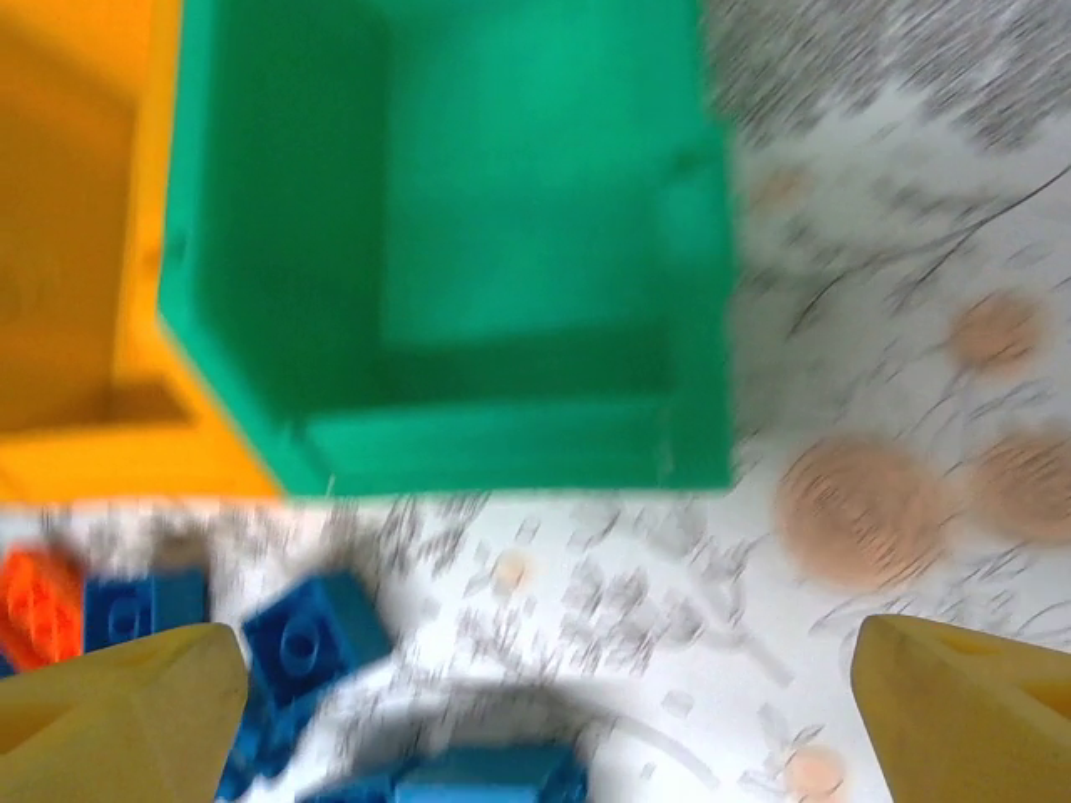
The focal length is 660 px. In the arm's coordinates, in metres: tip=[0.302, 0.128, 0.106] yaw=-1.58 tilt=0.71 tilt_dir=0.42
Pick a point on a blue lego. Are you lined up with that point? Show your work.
Blue lego: at (124, 609)
Going straight down, the gripper lands at: (659, 589)
Error right in the picture ~ -0.171 m
Error up in the picture ~ -0.007 m
Picture right, in the arm's axes = (cos(yaw), sin(yaw)) = (cos(-1.58), sin(-1.58)) = (-0.009, -1.000)
Picture up, in the arm's axes = (-sin(yaw), cos(yaw)) = (1.000, -0.009)
Move = error right * picture right + error up * picture up = -0.171 * (-0.009, -1.000) + (-0.007) * (1.000, -0.009) = (-0.005, 0.171) m
Target = tip + move = (0.302, 0.128) + (-0.005, 0.171) = (0.297, 0.299) m
Distance to move = sqrt((-0.005)**2 + 0.171**2) = 0.171 m
Lined up (within 0.02 m)? 0.171 >= 0.02, so no
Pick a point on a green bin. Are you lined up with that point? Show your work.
Green bin: at (447, 243)
Going straight down, the gripper lands at: (659, 589)
Error right in the picture ~ -0.062 m
Error up in the picture ~ 0.108 m
Picture right, in the arm's axes = (cos(yaw), sin(yaw)) = (cos(-1.58), sin(-1.58)) = (-0.009, -1.000)
Picture up, in the arm's axes = (-sin(yaw), cos(yaw)) = (1.000, -0.009)
Move = error right * picture right + error up * picture up = -0.062 * (-0.009, -1.000) + 0.108 * (1.000, -0.009) = (0.109, 0.061) m
Target = tip + move = (0.302, 0.128) + (0.109, 0.061) = (0.411, 0.189) m
Distance to move = sqrt(0.109**2 + 0.061**2) = 0.125 m
Lined up (within 0.02 m)? 0.125 >= 0.02, so no
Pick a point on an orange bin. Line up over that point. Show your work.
Orange bin: at (106, 414)
Going straight down, the gripper lands at: (659, 589)
Error right in the picture ~ -0.206 m
Error up in the picture ~ 0.062 m
Picture right, in the arm's axes = (cos(yaw), sin(yaw)) = (cos(-1.58), sin(-1.58)) = (-0.009, -1.000)
Picture up, in the arm's axes = (-sin(yaw), cos(yaw)) = (1.000, -0.009)
Move = error right * picture right + error up * picture up = -0.206 * (-0.009, -1.000) + 0.062 * (1.000, -0.009) = (0.064, 0.205) m
Target = tip + move = (0.302, 0.128) + (0.064, 0.205) = (0.366, 0.333) m
Distance to move = sqrt(0.064**2 + 0.205**2) = 0.215 m
Lined up already (within 0.02 m)? 0.215 >= 0.02, so no
